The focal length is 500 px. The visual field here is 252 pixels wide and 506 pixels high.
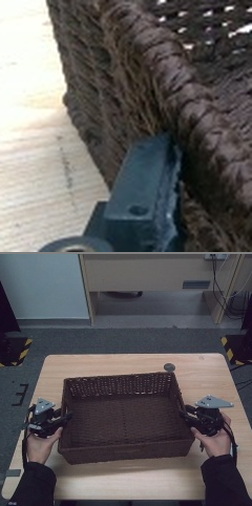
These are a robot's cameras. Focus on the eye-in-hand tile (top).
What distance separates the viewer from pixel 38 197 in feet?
0.718

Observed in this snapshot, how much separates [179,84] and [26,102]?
16.9 cm

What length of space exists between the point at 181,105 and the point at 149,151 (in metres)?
0.011

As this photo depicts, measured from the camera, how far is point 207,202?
0.303 ft

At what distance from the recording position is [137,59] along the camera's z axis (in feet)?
0.350

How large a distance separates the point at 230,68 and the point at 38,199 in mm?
109

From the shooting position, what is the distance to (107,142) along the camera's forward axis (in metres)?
0.194

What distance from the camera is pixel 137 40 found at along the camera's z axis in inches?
4.06

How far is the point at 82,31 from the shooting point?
0.569 ft

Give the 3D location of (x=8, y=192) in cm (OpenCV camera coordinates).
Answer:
(-4.9, 2.9, 22.2)

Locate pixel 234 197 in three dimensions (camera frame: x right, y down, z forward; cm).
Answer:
(1.8, 1.2, 8.0)

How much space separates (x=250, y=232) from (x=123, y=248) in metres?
0.020

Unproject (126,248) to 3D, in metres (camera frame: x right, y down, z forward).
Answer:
(0.000, 0.018, 0.075)

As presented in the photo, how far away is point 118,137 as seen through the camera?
0.572ft

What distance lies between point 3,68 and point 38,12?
0.046m

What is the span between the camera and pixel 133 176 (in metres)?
0.087

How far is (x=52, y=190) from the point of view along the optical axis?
0.723 feet
